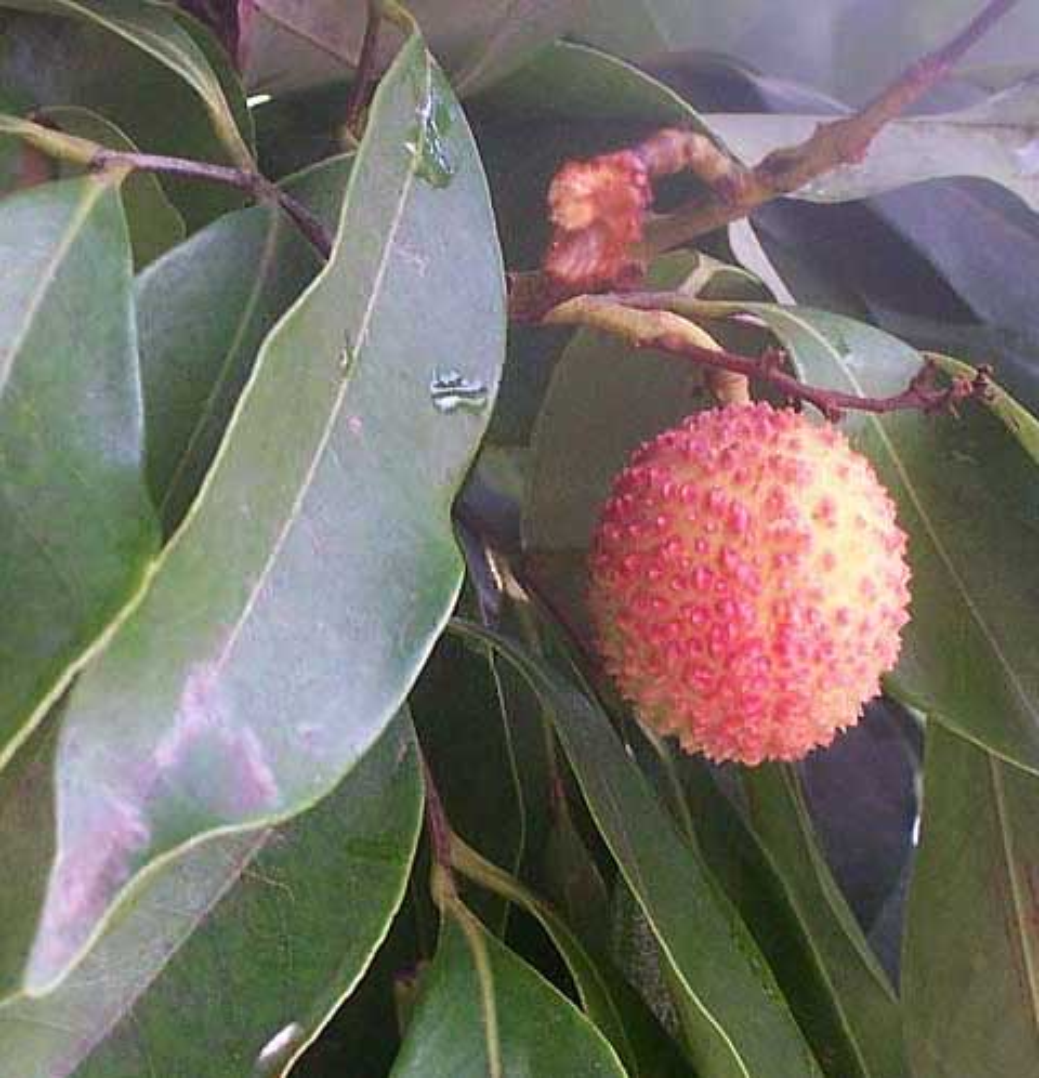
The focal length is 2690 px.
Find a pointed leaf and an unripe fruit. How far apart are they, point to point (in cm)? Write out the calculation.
Pointed leaf: pixel (299, 540), depth ≈ 21.9 cm
Unripe fruit: pixel (750, 583), depth ≈ 26.7 cm
Gap in the image plane ≈ 4.1 cm
Depth gap = 26.7 - 21.9 = 4.8 cm
Straight-line distance = sqrt(gap in the image plane^2 + depth gap^2) = sqrt(4.1^2 + 4.8^2) = 6.3 cm
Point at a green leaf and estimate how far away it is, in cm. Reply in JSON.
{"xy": [219, 327], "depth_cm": 25.3}
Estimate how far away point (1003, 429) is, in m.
0.28
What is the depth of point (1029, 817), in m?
0.30
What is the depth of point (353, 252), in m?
0.23
